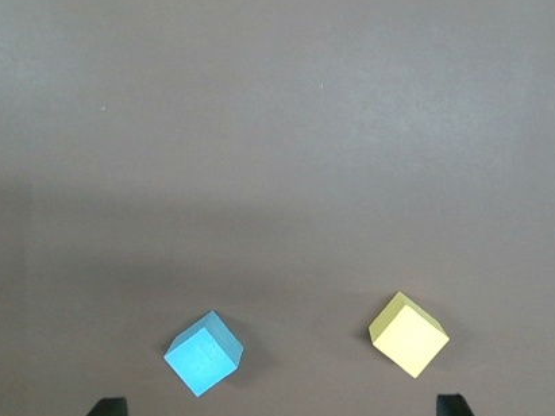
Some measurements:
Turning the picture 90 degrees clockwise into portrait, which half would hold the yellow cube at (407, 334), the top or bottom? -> bottom
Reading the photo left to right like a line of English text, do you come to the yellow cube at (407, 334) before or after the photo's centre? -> after
